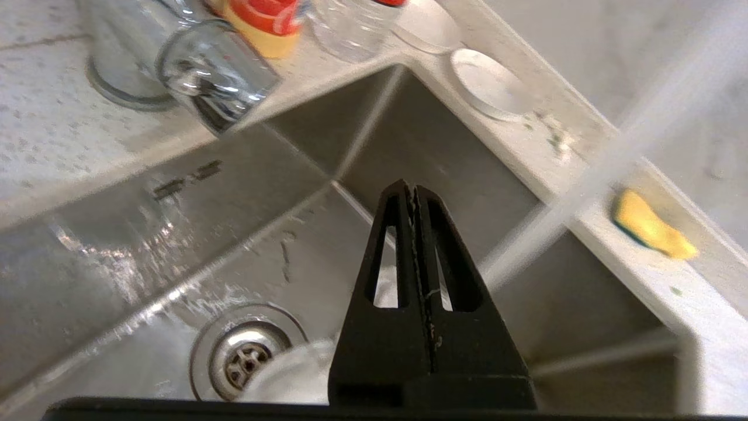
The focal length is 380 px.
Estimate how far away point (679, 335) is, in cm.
39.1
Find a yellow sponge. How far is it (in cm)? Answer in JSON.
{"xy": [652, 224], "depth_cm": 41.3}
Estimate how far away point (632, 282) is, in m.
0.390
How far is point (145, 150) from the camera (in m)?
0.219
